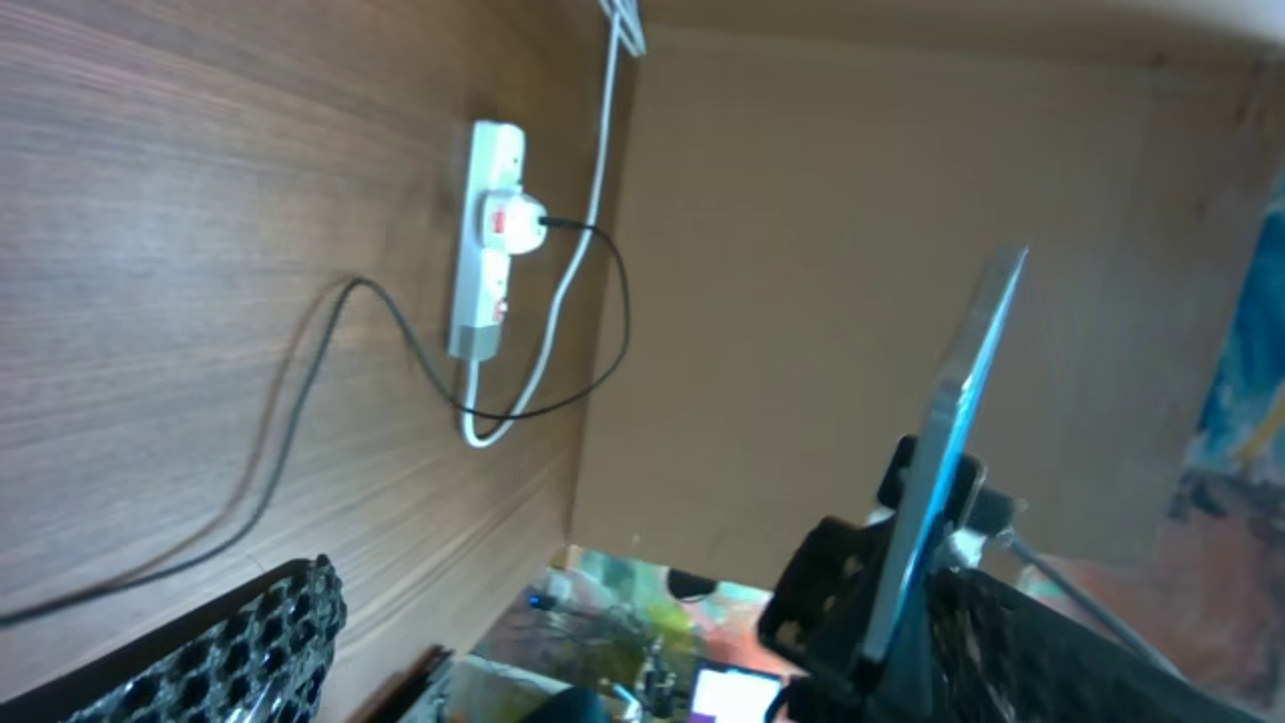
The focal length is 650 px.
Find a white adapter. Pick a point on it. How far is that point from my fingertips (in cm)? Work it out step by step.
Where the fingertips would meet: pixel (637, 593), depth ≈ 9.5 cm
White adapter: pixel (502, 231), depth ≈ 52.8 cm
Ahead = object depth - fingertip depth = 52.8 - 9.5 = 43.3 cm
Right of the fingertips ≈ -11.3 cm
Down from the fingertips ≈ -14.0 cm
Distance = sqrt(ahead^2 + right^2 + down^2) = sqrt(43.3^2 + (-11.3)^2 + (-14.0)^2) = 46.9 cm
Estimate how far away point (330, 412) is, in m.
0.438
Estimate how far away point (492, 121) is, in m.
0.560
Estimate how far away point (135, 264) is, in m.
0.291
